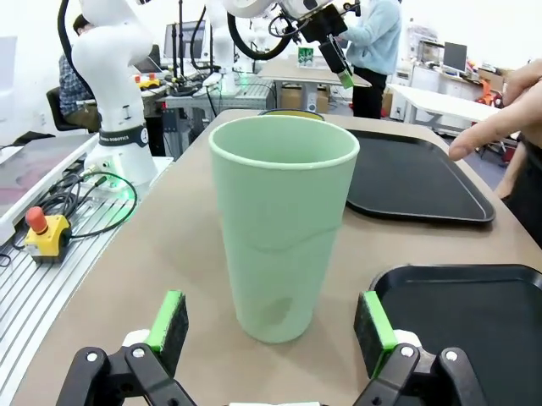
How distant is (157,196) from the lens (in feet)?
1.369

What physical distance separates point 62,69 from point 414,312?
2.465 meters

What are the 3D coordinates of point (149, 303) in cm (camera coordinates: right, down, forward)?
(-11.4, 8.6, 25.9)

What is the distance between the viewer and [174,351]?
10.5cm

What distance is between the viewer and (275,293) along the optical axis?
0.192 meters

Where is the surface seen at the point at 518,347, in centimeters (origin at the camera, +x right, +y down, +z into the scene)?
(23.6, 13.1, 20.1)

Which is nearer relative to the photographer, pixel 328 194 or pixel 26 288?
pixel 328 194

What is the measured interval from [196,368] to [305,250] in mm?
130

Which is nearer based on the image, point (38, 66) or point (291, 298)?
point (291, 298)

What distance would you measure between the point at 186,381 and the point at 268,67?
2.044m

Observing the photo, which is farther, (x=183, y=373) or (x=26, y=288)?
(x=26, y=288)

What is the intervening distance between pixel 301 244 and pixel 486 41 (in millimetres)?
5349

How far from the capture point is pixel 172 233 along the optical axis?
0.350 metres

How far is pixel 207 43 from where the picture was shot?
2.240 m

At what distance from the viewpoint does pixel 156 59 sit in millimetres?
3247

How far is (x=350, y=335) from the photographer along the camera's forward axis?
0.238m

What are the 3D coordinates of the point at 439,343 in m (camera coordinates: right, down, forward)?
(0.145, 0.116, 0.220)

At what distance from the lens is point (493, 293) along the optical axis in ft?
0.866

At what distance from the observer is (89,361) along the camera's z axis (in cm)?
7.7

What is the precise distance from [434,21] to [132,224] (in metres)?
5.093

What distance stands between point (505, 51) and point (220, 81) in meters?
4.668

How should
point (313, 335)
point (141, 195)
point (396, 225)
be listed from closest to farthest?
1. point (313, 335)
2. point (396, 225)
3. point (141, 195)

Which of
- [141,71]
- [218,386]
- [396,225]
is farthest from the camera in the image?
[141,71]
